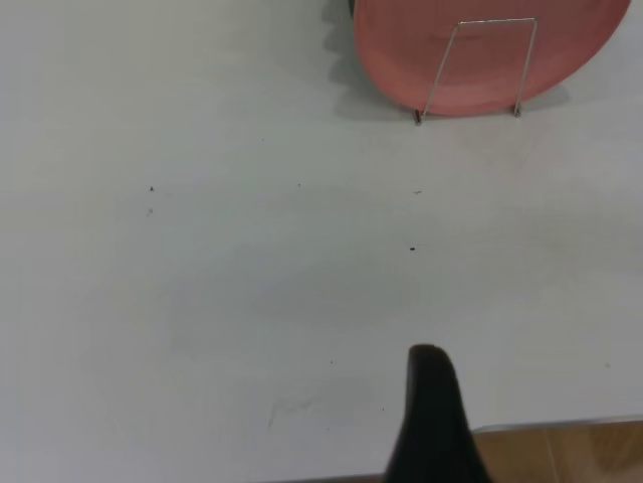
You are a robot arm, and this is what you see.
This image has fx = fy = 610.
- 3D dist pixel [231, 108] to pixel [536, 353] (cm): 31
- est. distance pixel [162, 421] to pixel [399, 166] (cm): 26
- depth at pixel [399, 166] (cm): 50
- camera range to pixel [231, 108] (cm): 53
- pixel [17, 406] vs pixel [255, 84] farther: pixel [255, 84]
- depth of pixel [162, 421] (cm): 41
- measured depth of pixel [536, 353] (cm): 43
